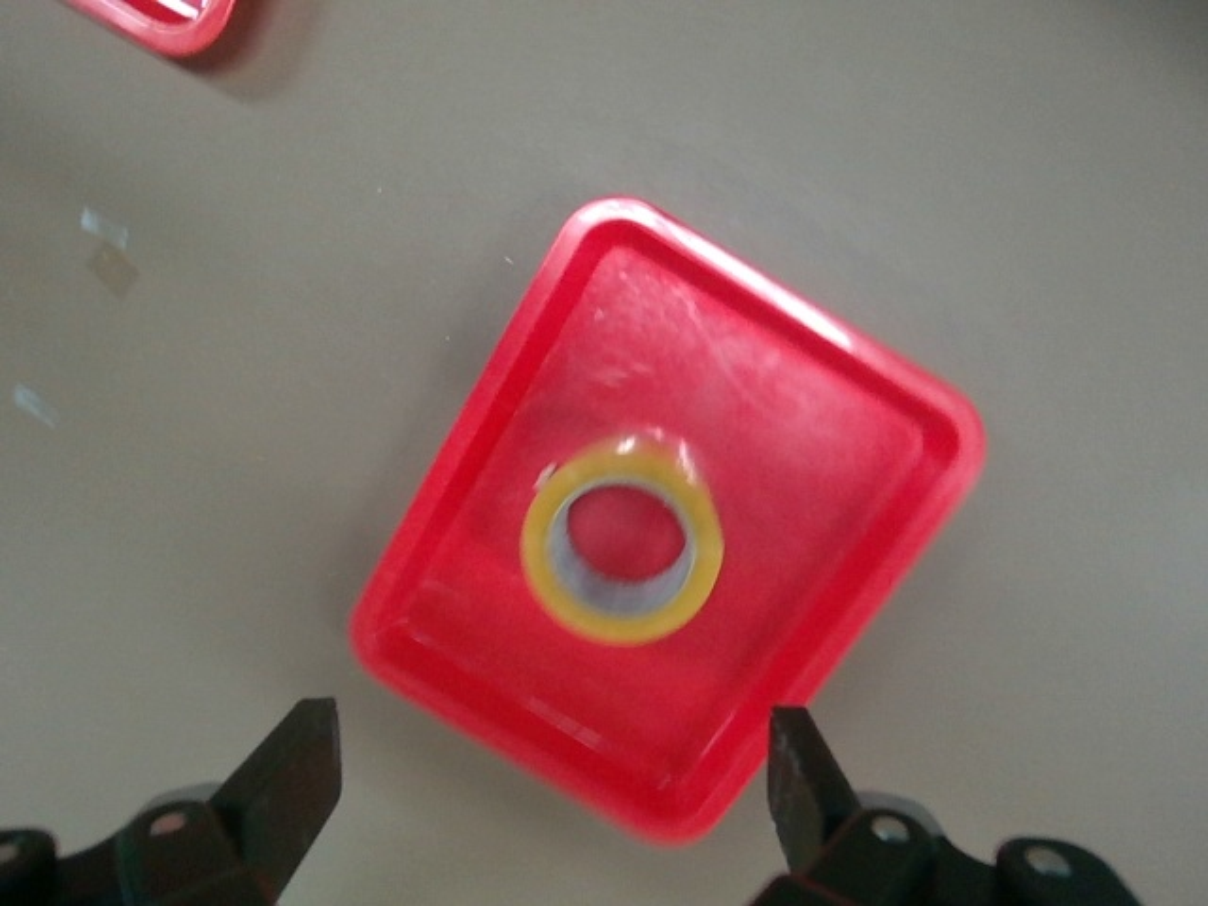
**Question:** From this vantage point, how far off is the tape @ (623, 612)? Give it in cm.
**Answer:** Looks like 42.1cm.

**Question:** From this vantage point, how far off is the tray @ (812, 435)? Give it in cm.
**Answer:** Looks like 43.0cm.

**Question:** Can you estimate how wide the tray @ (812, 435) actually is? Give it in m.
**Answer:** About 0.263m across.

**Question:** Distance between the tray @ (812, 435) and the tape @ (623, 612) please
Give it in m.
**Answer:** Around 0.152m, point to point.

